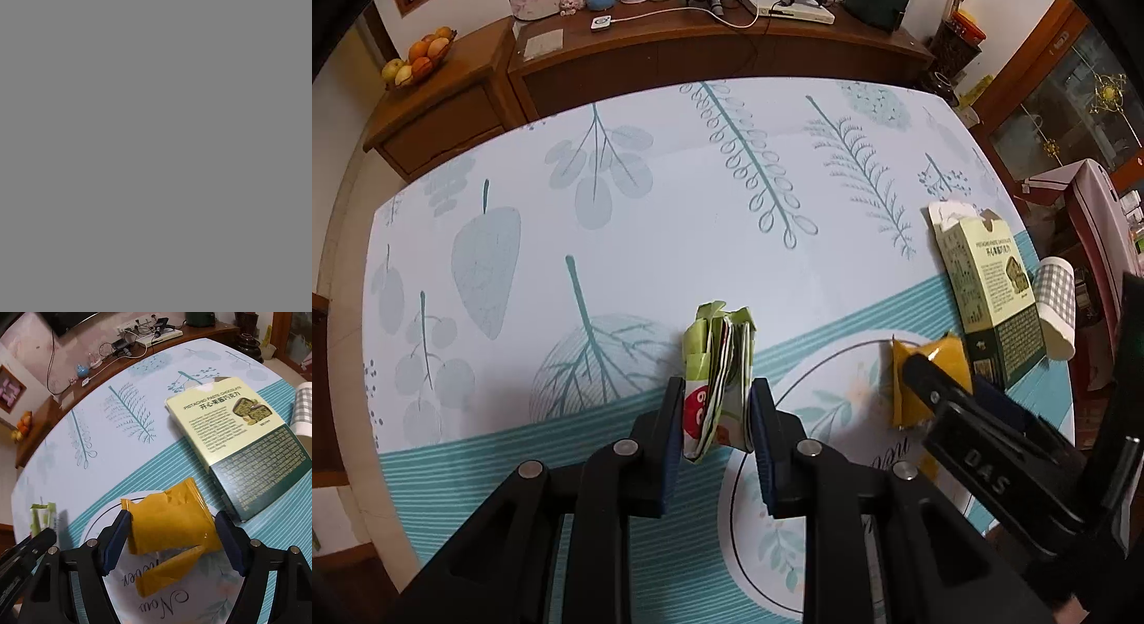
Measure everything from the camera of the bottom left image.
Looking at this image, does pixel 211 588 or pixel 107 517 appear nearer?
pixel 211 588

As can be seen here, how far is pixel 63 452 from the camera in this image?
20.8cm

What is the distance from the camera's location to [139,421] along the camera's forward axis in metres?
0.173

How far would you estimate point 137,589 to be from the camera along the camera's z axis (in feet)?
0.335

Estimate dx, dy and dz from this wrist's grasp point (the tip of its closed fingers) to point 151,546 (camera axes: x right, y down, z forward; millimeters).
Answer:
(-19, 17, -19)

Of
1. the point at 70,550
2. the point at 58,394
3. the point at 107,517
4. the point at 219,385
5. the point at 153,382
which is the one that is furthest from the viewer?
the point at 58,394

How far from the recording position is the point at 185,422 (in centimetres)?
11.3

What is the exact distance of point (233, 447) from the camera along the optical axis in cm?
9.4

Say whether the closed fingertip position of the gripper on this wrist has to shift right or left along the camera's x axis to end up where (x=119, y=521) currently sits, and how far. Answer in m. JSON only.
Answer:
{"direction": "left", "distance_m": 0.040}

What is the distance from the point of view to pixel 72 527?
15.5 cm

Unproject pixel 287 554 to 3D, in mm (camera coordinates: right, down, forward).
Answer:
(73, 48, 48)

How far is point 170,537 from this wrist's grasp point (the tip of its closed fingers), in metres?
0.025

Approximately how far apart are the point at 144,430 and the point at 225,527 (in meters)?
0.129

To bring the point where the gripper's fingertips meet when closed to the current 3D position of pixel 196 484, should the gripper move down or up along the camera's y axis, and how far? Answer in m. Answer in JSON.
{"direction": "up", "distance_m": 0.031}

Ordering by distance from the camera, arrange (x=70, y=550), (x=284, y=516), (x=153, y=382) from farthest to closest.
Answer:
(x=153, y=382)
(x=284, y=516)
(x=70, y=550)

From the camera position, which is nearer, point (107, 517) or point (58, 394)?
point (107, 517)

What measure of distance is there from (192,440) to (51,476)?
226 millimetres

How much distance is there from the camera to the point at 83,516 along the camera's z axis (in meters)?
0.154

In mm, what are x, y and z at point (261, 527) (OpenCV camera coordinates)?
(89, 50, 95)

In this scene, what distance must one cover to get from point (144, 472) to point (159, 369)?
174 mm

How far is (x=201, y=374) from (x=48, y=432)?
1.001 m

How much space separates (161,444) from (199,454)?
55 millimetres

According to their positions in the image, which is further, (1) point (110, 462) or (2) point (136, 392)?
(2) point (136, 392)

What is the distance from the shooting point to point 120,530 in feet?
0.299

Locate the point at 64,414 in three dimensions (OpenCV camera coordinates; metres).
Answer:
(-0.667, -0.391, 0.873)

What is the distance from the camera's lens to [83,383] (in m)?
0.915

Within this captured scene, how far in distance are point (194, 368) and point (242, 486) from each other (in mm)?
192
